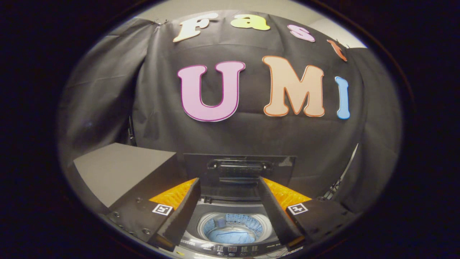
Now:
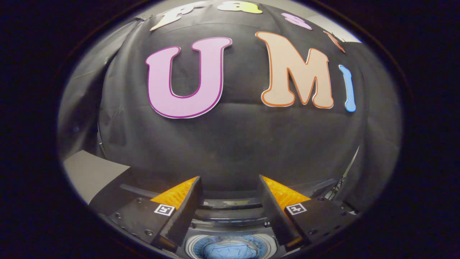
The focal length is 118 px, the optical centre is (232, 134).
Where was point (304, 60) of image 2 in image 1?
[300, 78]
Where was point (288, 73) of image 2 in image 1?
[285, 91]
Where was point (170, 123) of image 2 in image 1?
[198, 124]
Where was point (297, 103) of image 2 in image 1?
[290, 113]
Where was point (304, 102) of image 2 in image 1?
[296, 112]
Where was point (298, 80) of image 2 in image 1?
[292, 96]
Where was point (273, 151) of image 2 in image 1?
[272, 148]
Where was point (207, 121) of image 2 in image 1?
[226, 124]
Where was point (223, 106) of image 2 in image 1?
[237, 114]
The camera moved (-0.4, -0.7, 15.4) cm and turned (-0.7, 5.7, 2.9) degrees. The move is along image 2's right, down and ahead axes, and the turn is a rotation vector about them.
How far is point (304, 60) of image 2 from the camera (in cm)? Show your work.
Same point in image 1: (300, 78)
Lens distortion: too large to triangulate
Depth by eye ≈ 27.0 cm
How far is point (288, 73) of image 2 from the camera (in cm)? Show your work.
Same point in image 1: (285, 91)
Lens distortion: too large to triangulate
Depth by eye ≈ 28.5 cm
